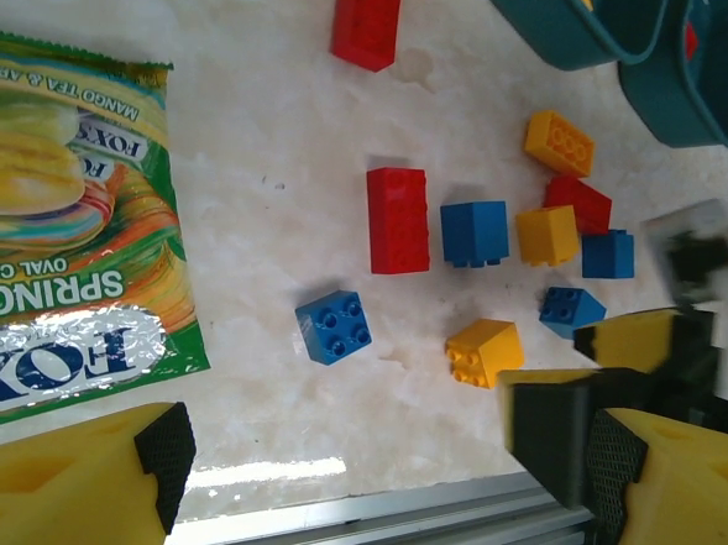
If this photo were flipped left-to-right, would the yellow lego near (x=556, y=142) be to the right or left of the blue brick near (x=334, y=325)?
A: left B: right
A
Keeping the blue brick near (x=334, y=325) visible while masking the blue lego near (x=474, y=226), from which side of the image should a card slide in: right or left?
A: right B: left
A
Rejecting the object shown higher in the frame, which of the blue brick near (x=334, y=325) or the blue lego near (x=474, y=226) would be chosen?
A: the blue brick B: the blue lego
A
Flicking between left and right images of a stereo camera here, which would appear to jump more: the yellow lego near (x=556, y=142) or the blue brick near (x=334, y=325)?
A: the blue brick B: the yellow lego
A
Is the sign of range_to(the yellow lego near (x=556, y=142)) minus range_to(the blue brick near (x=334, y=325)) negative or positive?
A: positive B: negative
A
